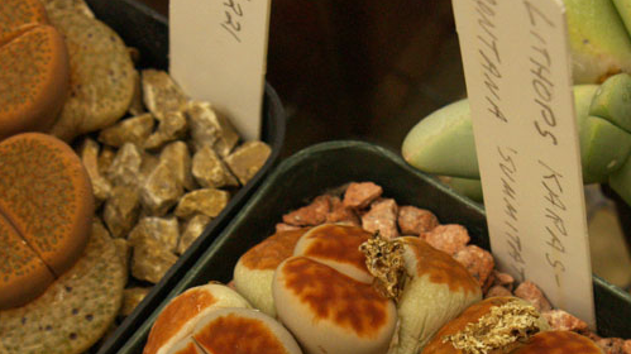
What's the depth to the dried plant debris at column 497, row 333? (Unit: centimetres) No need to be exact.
23 centimetres from the camera.
